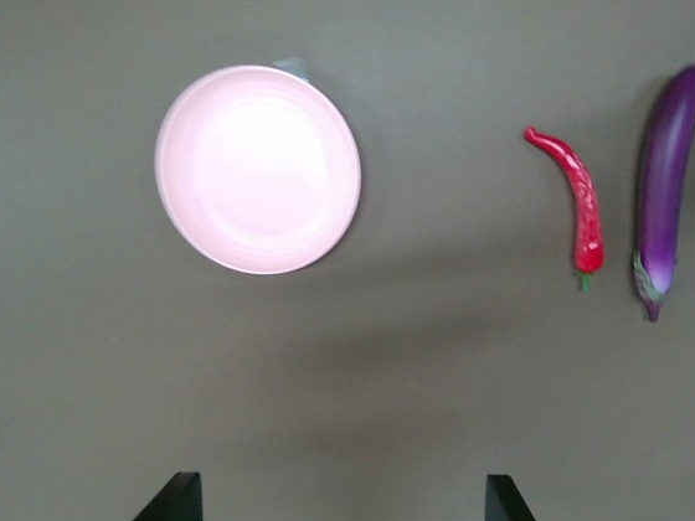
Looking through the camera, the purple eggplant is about 458 mm away.
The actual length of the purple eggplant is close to 226 mm.
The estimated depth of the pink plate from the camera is 482 mm.
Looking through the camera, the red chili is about 480 mm away.
